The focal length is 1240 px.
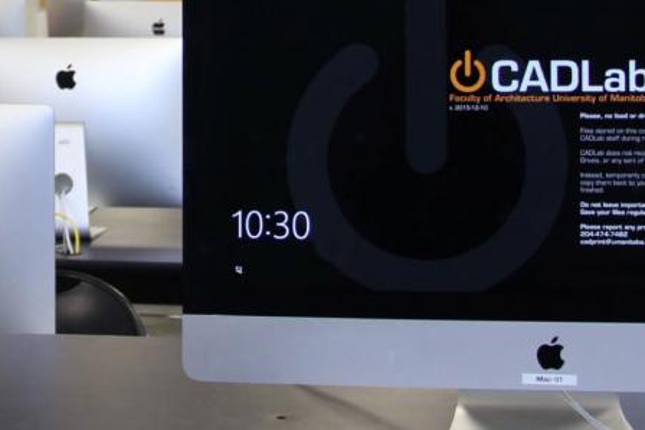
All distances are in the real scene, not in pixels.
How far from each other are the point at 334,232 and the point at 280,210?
54 millimetres

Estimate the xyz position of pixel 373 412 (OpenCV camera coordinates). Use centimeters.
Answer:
(5, 21, 130)

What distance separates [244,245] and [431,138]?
0.65 feet

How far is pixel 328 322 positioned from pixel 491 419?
0.67ft

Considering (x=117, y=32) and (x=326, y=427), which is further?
(x=117, y=32)

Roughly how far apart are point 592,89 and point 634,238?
138 millimetres

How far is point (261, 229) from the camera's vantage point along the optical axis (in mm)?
1141

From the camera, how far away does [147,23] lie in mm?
3668

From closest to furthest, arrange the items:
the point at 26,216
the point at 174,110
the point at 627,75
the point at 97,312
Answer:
the point at 627,75
the point at 26,216
the point at 97,312
the point at 174,110

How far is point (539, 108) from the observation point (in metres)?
1.10

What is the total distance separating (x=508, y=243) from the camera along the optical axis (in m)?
1.12

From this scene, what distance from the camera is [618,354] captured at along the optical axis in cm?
111

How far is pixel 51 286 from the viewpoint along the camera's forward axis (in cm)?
158

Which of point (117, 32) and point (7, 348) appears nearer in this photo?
point (7, 348)

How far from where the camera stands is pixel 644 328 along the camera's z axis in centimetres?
111

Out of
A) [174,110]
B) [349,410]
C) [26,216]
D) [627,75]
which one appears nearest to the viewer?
[627,75]

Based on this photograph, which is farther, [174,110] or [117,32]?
[117,32]

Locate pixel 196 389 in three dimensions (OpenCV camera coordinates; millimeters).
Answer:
(-139, 192, 1379)

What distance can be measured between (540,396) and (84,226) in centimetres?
139

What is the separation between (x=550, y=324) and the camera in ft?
3.66

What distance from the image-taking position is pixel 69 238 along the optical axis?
2.39 metres

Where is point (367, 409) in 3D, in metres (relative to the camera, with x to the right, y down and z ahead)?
(0.05, 0.20, 1.31)

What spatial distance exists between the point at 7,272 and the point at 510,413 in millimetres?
681
